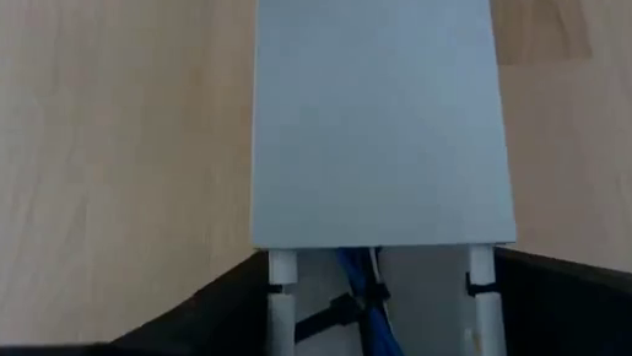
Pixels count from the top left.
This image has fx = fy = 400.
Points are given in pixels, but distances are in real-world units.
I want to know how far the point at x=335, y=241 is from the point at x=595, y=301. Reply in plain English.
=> Approximately 4.5 cm.
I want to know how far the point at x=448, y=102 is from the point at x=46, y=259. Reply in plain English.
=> Approximately 13.2 cm.
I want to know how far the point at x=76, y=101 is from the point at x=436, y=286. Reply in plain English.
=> Approximately 13.6 cm.
